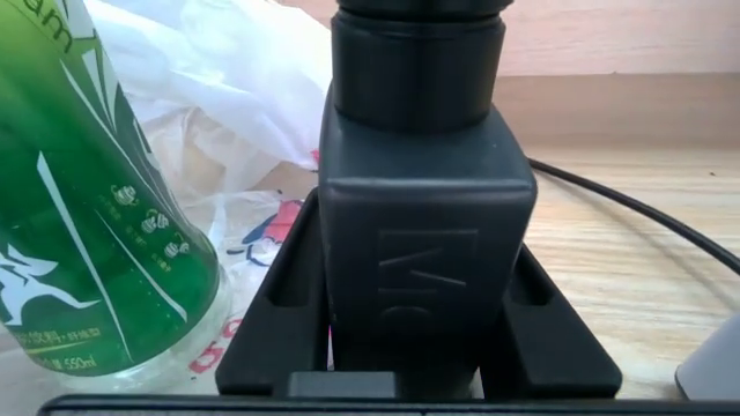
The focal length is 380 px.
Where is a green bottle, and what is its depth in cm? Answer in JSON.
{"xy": [113, 299], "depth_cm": 12.4}
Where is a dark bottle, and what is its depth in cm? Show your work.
Pixel: (428, 185)
Endpoints: (319, 177), (533, 177)
Apparent size = 533 − 319 = 214 px
True size ≈ 3.6 cm
Distance = focal length × true size ÷ apparent size = 380 × 3.6 ÷ 214 = 6.4 cm
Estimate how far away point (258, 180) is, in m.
0.227
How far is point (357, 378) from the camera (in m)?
0.063
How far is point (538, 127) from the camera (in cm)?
28.9
